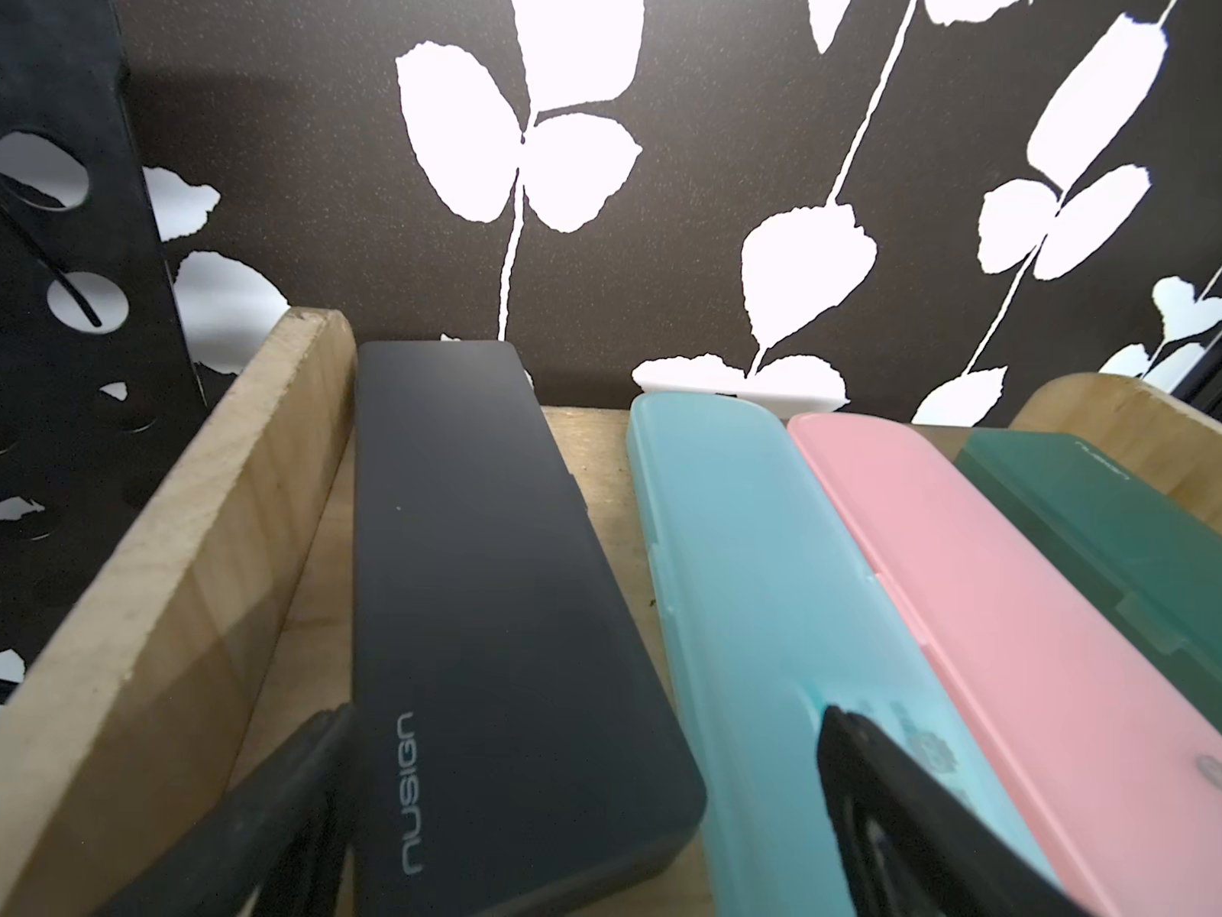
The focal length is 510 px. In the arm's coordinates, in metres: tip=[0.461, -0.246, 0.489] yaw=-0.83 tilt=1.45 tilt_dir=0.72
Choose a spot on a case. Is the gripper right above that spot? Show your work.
Case: pixel (1165, 829)
Where the gripper would land: (581, 778)
Error right in the image ≈ 0.138 m
Error up in the image ≈ 0.001 m
Image right, in the arm's axes = (cos(yaw), sin(yaw)) = (cos(-0.83), sin(-0.83)) = (0.675, -0.738)
Image up, in the arm's axes = (-sin(yaw), cos(yaw)) = (0.738, 0.675)
Move = error right × image right + error up × image up = 0.138 × (0.675, -0.738) + 0.001 × (0.738, 0.675) = (0.094, -0.101) m
Target = tip + move = (0.461, -0.246) + (0.094, -0.101) = (0.555, -0.347) m
Distance to move = √(0.094² + (-0.101)²) = 0.138 m
Lined up (within 0.02 m)? 0.138 ≥ 0.02, so no
